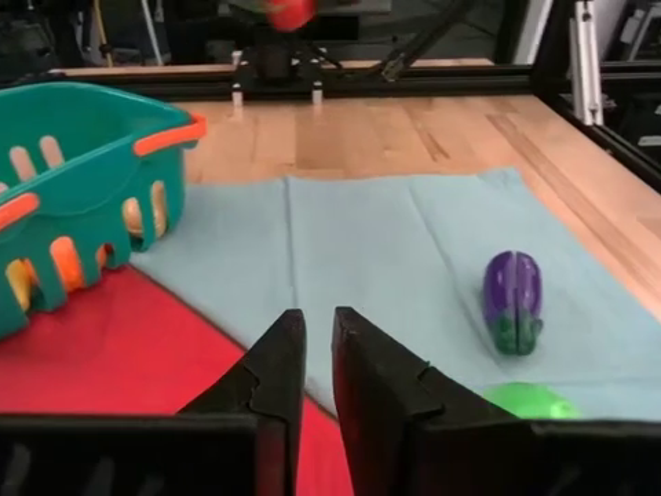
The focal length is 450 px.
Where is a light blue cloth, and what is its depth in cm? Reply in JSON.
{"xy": [373, 245], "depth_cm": 34.0}
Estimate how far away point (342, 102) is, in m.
0.592
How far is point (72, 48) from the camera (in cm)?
214.9
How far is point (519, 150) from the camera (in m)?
0.468
